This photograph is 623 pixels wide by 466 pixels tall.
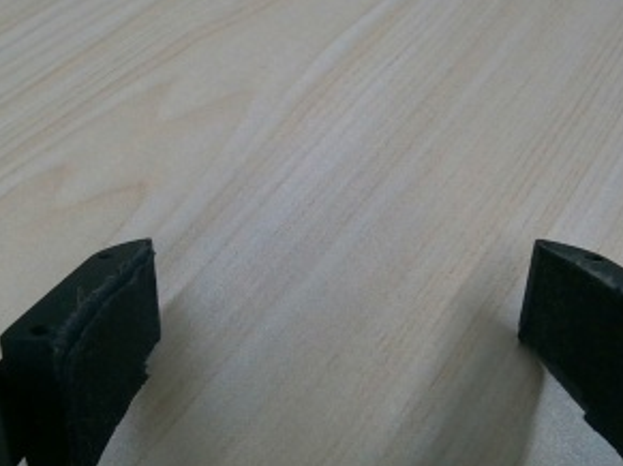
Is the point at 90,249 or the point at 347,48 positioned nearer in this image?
the point at 90,249

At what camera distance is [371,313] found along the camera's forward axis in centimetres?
10.6

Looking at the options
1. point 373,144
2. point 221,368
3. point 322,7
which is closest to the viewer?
point 221,368

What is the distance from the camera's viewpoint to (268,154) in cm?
12.6

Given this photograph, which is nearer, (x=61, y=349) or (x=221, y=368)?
(x=61, y=349)

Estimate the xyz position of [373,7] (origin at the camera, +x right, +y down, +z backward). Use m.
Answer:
(0.021, -0.076, -0.156)

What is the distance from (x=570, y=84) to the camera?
141 mm

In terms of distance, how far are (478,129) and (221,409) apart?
0.327ft

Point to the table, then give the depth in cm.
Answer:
(360, 142), 12.9 cm

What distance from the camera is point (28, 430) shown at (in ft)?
0.199

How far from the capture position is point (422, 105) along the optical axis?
0.445 ft

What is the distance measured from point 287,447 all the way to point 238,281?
3.8cm

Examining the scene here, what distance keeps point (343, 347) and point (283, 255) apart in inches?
1.03

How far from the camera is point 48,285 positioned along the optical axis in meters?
0.107

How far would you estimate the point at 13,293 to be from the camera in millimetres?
106

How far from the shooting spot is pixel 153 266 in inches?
3.39

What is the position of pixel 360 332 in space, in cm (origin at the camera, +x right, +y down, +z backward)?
(1.1, 2.2, -10.4)

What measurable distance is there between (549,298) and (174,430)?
77 mm
